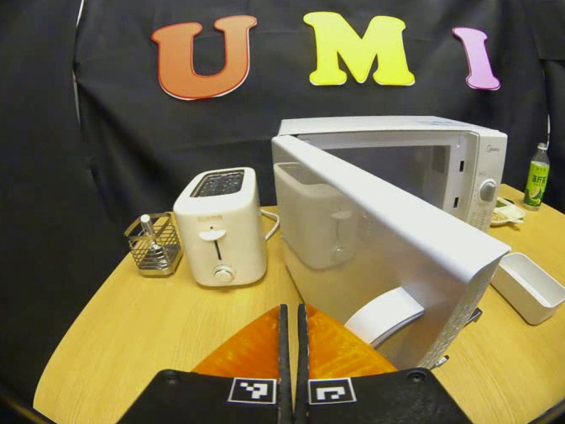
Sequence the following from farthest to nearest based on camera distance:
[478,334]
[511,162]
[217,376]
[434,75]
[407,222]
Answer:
1. [511,162]
2. [434,75]
3. [478,334]
4. [407,222]
5. [217,376]

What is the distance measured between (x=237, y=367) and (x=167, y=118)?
76.6cm

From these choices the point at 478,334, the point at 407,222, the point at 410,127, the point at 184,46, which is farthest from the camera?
the point at 184,46

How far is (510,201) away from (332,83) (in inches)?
27.18

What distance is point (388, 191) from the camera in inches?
6.38

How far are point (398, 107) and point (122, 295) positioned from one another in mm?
937

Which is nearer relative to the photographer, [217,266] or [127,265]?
[217,266]

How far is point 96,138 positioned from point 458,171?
3.136ft

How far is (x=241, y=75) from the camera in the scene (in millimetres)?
667

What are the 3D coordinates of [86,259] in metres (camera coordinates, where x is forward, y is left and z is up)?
(0.661, 0.613, -0.181)

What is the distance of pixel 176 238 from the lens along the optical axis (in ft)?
1.618

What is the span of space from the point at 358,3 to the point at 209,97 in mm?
607

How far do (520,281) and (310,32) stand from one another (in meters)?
0.873

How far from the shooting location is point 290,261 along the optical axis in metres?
0.407

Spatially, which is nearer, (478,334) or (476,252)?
(476,252)

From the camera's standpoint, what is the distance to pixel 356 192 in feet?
0.544

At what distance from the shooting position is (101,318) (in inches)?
13.05

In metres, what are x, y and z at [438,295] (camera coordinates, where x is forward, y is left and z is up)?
(0.101, -0.069, -0.045)

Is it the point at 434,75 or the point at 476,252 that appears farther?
the point at 434,75

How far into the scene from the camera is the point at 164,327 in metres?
0.334

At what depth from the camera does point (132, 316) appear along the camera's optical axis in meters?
0.349

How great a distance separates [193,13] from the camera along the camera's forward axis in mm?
560

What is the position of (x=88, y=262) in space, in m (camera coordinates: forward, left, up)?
(0.671, 0.612, -0.191)
